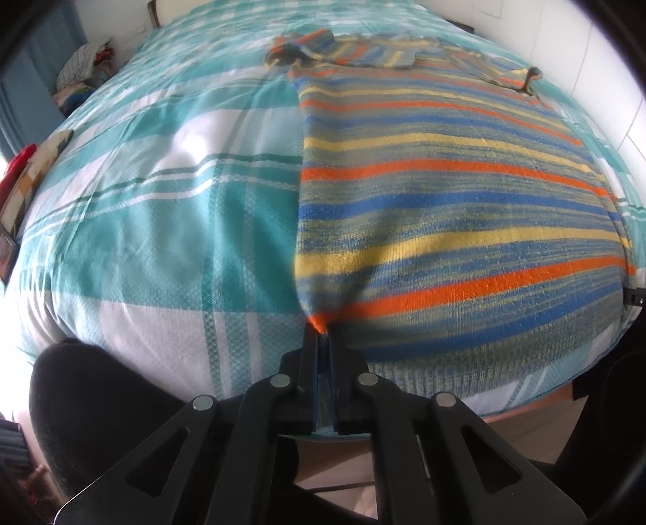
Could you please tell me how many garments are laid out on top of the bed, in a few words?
One garment
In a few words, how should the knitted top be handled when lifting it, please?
Grip gently, avoid snagging or stretching
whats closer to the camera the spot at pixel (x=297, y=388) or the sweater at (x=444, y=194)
Looks like the spot at pixel (x=297, y=388).
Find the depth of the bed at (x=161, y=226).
It's 117 millimeters away.
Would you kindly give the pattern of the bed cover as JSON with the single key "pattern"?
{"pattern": "checked"}
